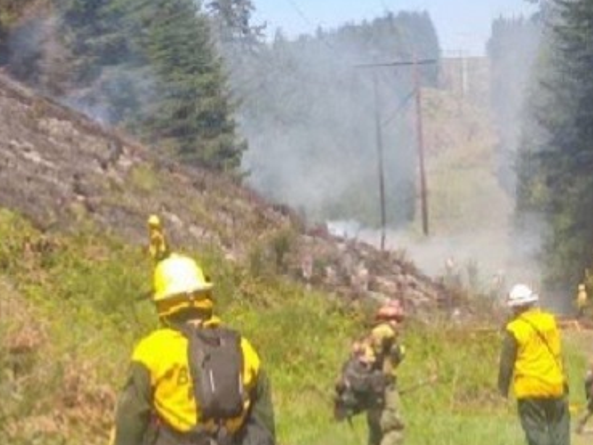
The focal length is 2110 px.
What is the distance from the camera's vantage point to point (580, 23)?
52376mm

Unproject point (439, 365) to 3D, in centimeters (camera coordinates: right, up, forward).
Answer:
(213, -213, 3164)

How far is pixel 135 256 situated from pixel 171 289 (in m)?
28.4

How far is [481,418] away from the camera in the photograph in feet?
87.2

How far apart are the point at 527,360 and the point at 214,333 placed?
731 cm

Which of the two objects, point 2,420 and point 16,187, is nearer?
point 2,420

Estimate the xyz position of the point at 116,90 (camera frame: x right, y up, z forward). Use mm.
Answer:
(-5556, 4068, 64981)

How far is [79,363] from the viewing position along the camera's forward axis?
68.1 feet

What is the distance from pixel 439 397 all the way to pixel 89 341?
6.45 meters

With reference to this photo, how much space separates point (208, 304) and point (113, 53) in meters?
57.4

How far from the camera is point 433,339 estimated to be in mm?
34283

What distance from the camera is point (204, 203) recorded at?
1839 inches

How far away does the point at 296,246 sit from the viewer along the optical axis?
4332cm

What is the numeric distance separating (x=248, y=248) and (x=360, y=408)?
25.8m

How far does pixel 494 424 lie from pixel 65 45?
1513 inches

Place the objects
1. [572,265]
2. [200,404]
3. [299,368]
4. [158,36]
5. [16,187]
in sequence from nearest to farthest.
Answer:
1. [200,404]
2. [299,368]
3. [16,187]
4. [572,265]
5. [158,36]

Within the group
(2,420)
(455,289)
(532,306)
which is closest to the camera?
(2,420)

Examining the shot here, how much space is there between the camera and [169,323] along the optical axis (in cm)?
858

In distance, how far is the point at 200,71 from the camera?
69104mm

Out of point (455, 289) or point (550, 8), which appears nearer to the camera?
point (455, 289)

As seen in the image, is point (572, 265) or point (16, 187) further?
point (572, 265)

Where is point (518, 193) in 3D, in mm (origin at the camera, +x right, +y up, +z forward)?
(7562, 989, 72262)

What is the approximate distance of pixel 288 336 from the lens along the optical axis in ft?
105
